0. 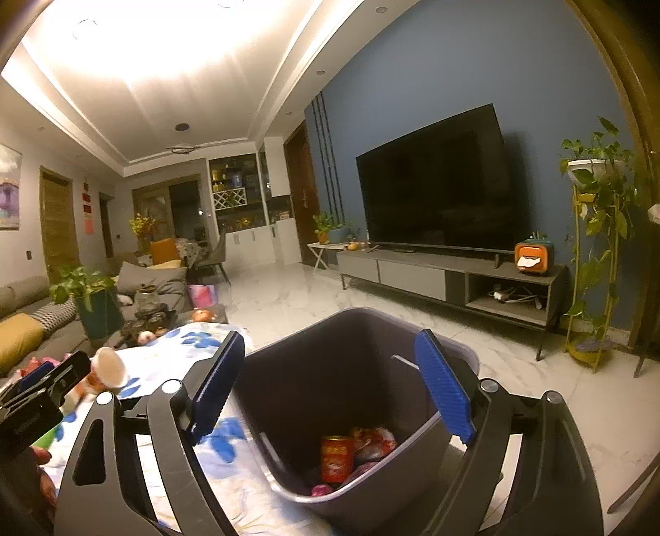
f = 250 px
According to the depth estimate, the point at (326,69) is two hundred twenty-six centimetres from the camera.
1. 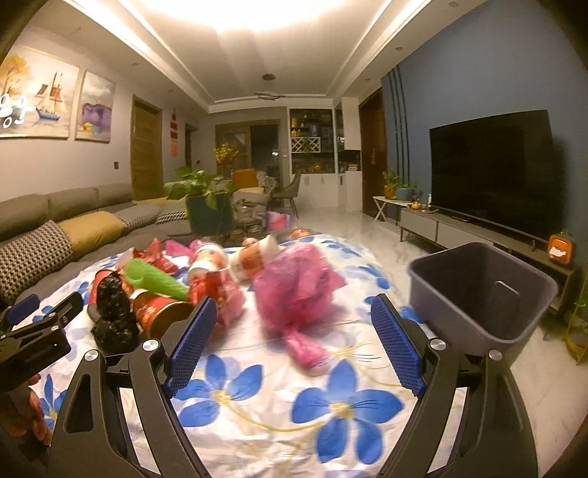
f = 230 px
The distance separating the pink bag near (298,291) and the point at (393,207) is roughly three hundred twenty-seven centimetres.
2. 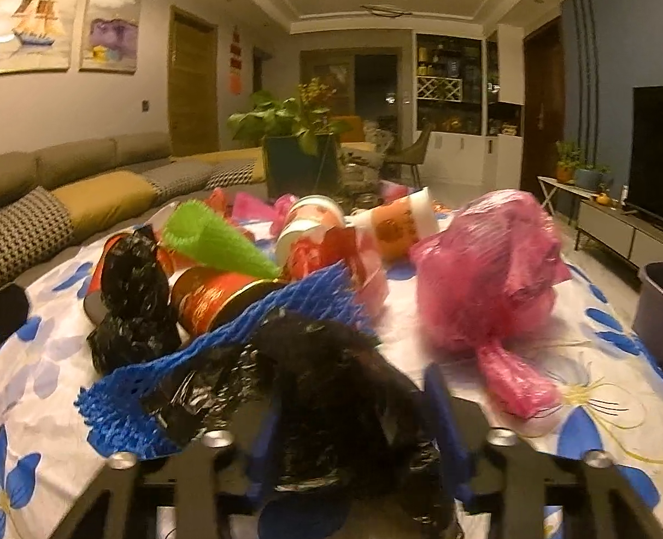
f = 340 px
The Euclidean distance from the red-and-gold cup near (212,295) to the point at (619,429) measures twenty-five centimetres.
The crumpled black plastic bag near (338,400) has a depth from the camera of eleven centimetres.
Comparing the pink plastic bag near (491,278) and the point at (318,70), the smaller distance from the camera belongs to the pink plastic bag near (491,278).
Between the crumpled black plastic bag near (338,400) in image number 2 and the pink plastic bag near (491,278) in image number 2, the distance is twelve centimetres.
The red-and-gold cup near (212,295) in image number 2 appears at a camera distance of nineteen centimetres.
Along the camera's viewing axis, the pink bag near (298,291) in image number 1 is twenty-four centimetres out.
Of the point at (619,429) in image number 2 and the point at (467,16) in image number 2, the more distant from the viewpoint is the point at (467,16) in image number 2.
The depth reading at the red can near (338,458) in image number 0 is thirty-two centimetres.
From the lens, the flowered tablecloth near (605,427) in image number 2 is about twelve centimetres away.
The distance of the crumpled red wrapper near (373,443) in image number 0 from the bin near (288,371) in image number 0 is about twenty-one centimetres.
